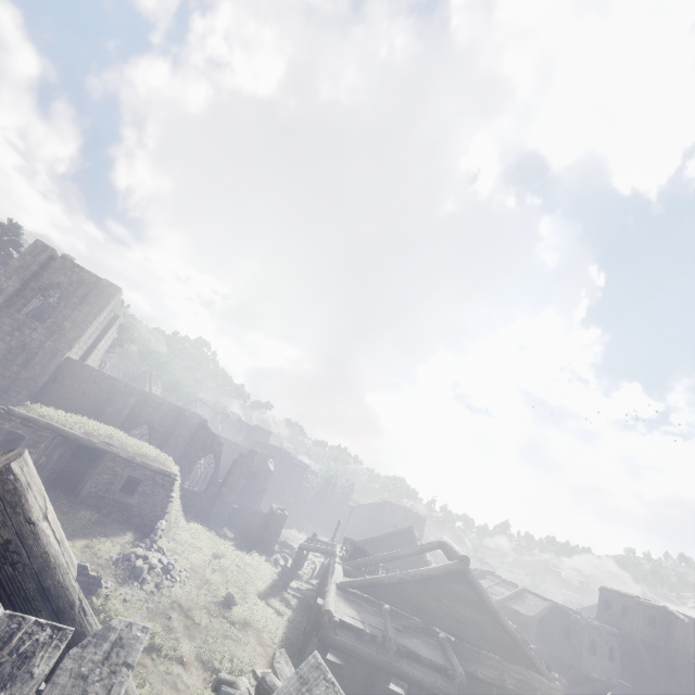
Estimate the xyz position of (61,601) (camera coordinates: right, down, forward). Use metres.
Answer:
(-2.18, 1.93, 2.65)

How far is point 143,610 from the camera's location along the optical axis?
12.5 meters

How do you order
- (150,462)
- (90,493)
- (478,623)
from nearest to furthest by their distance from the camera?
(478,623) < (90,493) < (150,462)

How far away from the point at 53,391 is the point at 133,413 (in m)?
4.92

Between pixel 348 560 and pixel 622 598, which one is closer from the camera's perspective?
pixel 348 560

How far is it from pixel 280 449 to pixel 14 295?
3518cm

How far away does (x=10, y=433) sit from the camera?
771 inches

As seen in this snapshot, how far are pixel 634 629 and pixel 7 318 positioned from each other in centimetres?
5355

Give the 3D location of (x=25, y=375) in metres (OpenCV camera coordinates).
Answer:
(-20.95, 1.80, 22.61)

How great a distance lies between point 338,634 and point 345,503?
62081 millimetres

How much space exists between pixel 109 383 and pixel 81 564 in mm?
15959

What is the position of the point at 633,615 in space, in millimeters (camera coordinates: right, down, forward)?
(24574, 22989, 29844)

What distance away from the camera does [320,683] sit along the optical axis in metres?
2.44

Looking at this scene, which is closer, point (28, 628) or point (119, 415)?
point (28, 628)

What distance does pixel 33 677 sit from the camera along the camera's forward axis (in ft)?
5.90

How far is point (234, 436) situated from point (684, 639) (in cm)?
6252

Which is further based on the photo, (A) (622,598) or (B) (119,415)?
(A) (622,598)

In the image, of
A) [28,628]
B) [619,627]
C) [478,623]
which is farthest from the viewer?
[619,627]

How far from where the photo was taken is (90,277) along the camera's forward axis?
25.7m

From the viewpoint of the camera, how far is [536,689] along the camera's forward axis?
12477 millimetres

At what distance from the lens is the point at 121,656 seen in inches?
81.0

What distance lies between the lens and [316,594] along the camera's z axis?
839 inches

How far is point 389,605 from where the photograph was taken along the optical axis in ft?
44.4
